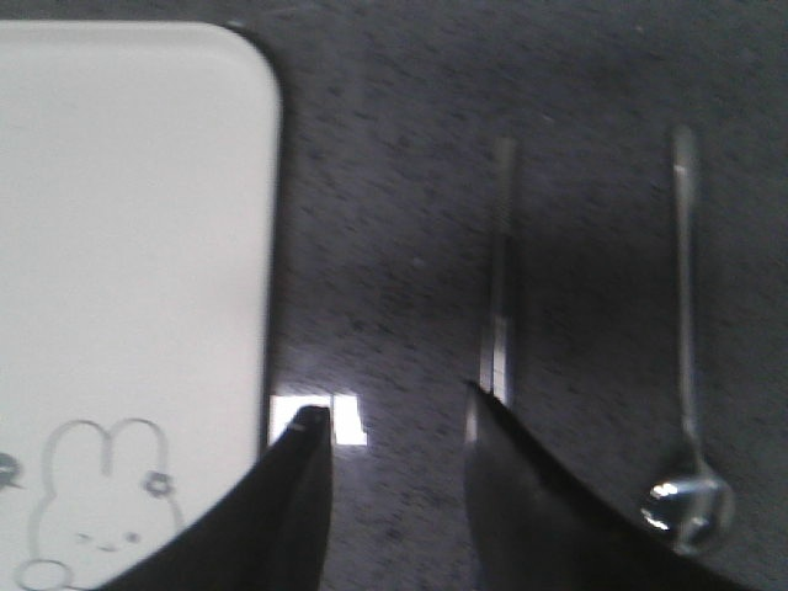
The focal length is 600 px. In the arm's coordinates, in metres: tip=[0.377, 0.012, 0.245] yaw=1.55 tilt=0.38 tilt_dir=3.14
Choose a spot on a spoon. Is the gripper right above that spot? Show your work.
Spoon: pixel (687, 507)
Spot straight below the gripper: (405, 367)
Gap right in the image ≈ 0.112 m
Gap up in the image ≈ -0.060 m
Image right, in the arm's axes = (cos(yaw), sin(yaw)) = (cos(1.55), sin(1.55)) = (0.021, 1.000)
Image up, in the arm's axes = (-sin(yaw), cos(yaw)) = (-1.000, 0.021)
Move = gap right × image right + gap up × image up = 0.112 × (0.021, 1.000) + (-0.060) × (-1.000, 0.021) = (0.062, 0.111) m
New position = tip + move = (0.377, 0.012) + (0.062, 0.111) = (0.439, 0.123) m
Distance to move = √(0.062² + 0.111²) = 0.127 m
Lined up (within 0.02 m)? 0.127 ≥ 0.02, so no
